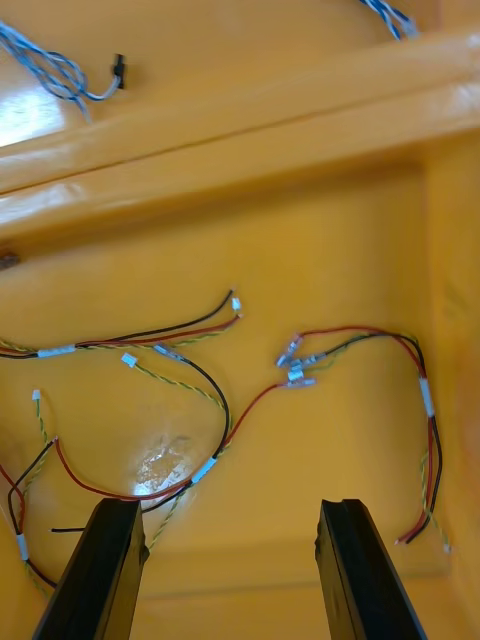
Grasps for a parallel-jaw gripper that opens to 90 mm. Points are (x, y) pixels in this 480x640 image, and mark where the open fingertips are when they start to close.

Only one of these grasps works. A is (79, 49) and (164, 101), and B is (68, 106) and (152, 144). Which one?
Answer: A

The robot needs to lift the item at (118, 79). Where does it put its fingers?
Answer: [[94, 63], [147, 94]]

